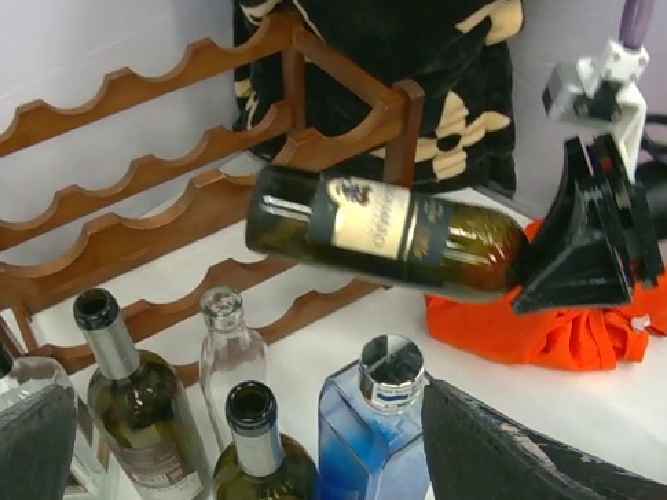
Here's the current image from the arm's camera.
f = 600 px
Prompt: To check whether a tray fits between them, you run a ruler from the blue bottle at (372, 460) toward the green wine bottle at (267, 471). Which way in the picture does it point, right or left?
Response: Left.

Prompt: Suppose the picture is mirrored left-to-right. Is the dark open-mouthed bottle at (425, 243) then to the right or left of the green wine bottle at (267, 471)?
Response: Left.

